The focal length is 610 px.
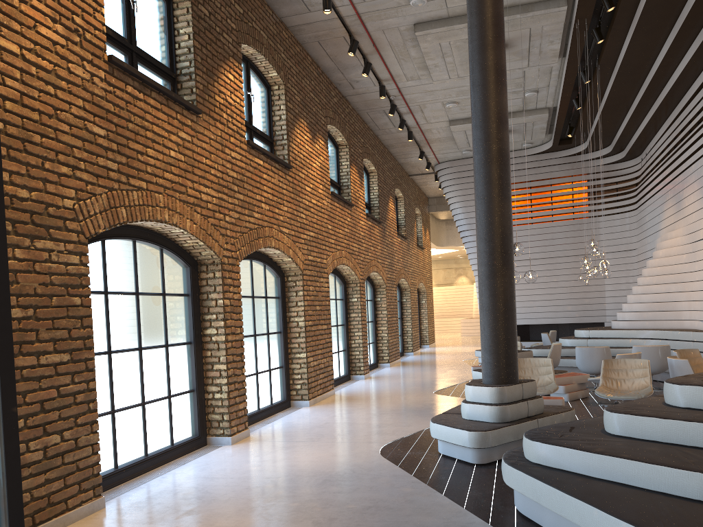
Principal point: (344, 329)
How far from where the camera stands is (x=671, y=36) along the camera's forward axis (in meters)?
9.62

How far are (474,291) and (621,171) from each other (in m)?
17.3

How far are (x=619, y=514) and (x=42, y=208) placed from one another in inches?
172

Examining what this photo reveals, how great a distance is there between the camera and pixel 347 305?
539 inches

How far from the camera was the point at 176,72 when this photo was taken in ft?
22.4

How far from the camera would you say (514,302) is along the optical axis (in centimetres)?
629

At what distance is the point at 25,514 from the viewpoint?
13.9ft

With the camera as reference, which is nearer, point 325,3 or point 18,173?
point 18,173

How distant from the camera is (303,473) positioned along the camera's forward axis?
583 cm

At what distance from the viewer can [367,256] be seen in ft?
47.3

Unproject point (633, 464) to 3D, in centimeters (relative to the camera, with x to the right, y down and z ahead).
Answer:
(176, 83, 369)

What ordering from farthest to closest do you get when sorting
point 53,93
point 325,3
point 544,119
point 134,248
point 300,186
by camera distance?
point 544,119, point 300,186, point 325,3, point 134,248, point 53,93

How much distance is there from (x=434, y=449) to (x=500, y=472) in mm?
1107

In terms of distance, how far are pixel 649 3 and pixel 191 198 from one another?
7210 millimetres

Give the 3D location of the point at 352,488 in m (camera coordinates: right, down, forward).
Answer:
(0.07, 1.38, 5.25)

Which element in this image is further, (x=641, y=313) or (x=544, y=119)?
(x=544, y=119)

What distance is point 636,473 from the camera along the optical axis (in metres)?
3.67

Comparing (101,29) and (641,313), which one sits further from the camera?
(641,313)

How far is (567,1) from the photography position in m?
9.29

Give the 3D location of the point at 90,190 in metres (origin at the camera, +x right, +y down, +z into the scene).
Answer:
(-2.11, -1.15, 5.03)

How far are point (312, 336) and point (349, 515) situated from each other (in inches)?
235

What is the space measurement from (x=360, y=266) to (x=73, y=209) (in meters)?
9.20

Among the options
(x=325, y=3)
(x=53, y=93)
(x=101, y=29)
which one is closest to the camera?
(x=53, y=93)
